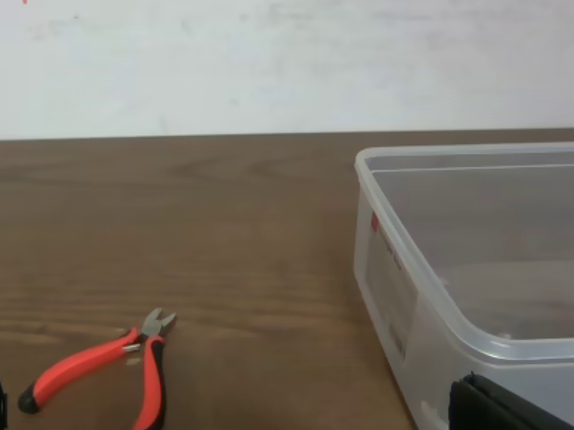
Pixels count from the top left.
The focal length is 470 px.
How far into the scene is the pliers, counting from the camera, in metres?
0.292
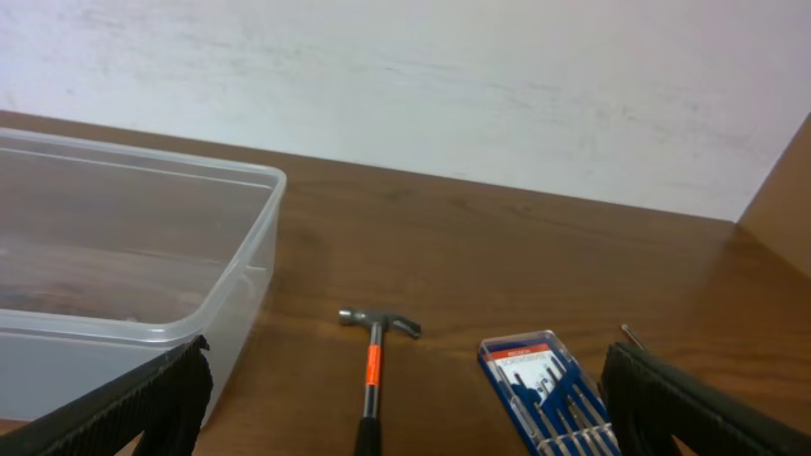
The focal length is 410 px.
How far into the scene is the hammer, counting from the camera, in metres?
0.340
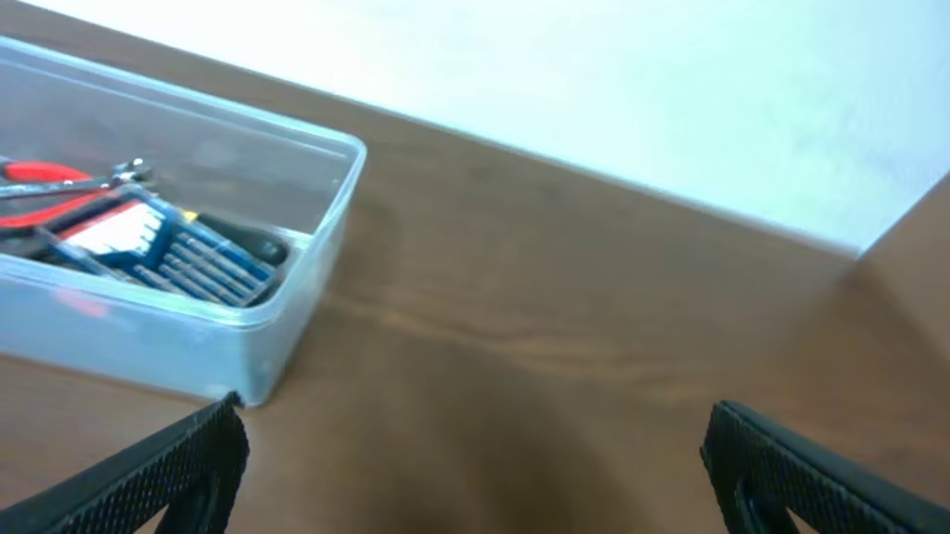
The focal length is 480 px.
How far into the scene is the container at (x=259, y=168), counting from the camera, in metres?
0.366
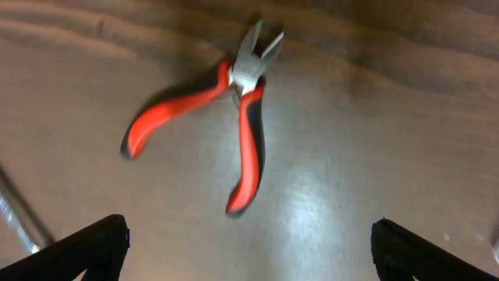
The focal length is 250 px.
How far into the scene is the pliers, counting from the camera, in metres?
0.124
